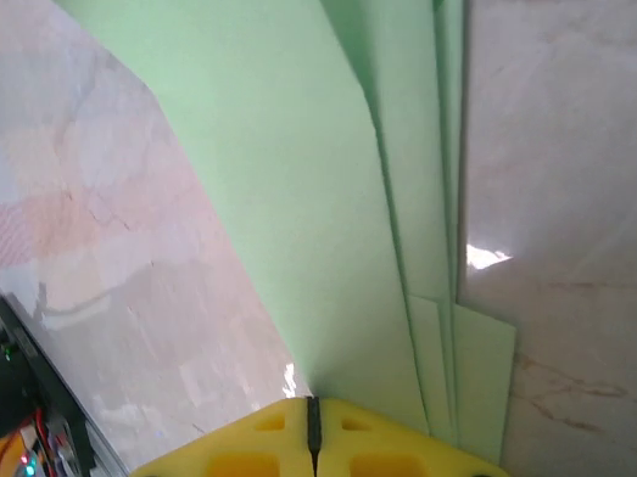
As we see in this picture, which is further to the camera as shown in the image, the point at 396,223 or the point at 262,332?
the point at 262,332

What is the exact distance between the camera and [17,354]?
0.349 meters

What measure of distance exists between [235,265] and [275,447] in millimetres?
44

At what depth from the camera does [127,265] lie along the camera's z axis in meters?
0.154

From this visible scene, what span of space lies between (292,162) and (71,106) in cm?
10.8

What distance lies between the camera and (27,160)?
21.0 centimetres

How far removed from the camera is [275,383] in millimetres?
106

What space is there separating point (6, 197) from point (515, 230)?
0.297 m

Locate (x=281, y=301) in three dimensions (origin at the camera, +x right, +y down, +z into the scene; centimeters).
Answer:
(-0.7, 1.2, 9.1)

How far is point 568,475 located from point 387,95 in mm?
53

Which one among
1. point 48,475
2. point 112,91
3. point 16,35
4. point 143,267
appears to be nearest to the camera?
point 112,91

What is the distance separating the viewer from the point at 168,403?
0.538ft

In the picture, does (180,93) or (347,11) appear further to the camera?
(180,93)

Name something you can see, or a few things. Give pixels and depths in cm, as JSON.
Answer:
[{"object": "paper", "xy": [327, 170], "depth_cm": 7.2}]

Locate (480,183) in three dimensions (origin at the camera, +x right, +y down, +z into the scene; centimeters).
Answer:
(1.9, -0.7, 5.7)

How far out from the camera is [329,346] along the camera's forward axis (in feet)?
0.275

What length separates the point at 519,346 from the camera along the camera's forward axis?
0.194 ft

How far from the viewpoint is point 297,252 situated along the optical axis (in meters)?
0.083
